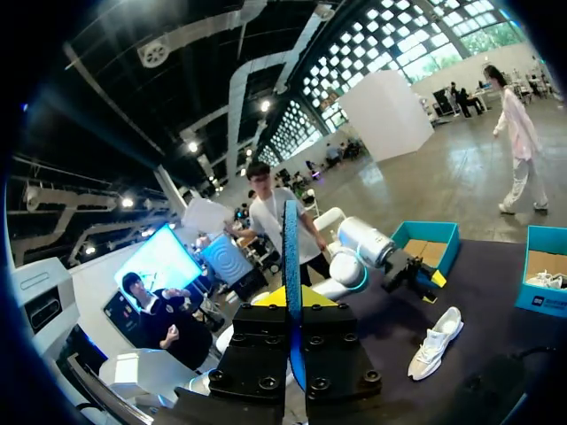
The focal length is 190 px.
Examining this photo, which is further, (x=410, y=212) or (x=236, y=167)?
(x=236, y=167)

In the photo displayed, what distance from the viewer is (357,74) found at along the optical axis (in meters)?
5.052

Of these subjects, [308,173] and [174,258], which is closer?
[174,258]

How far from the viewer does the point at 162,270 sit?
1583 mm

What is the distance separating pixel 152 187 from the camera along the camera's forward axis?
18.153 ft

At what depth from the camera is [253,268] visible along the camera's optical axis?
345.1cm

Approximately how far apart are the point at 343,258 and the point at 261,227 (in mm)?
1274

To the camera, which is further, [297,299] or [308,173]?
[308,173]

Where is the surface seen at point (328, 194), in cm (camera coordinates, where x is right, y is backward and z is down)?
(104.2, -593.1, -75.3)

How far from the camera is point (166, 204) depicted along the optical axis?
19.950 ft

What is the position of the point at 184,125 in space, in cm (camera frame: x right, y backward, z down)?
(-379.5, -497.2, -315.5)

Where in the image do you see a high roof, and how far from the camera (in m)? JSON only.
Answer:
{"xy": [267, 72], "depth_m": 4.889}

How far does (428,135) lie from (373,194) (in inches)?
144.67

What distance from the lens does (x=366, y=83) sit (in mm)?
4398

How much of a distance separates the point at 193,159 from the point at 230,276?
5.802m

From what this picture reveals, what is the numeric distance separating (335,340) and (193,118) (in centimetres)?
695.8

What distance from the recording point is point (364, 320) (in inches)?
29.82

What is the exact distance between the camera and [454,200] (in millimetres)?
2003
